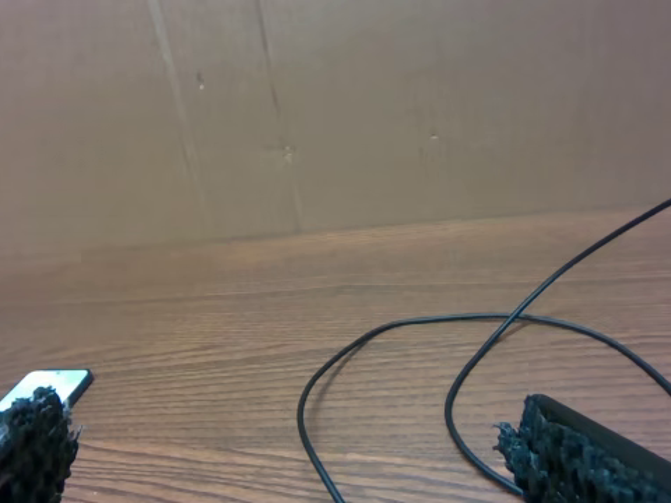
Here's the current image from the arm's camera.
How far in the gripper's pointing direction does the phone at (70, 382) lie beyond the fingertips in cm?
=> 25.8 cm
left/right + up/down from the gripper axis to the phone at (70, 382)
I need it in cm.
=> Left by 21.6 cm / down by 21.6 cm
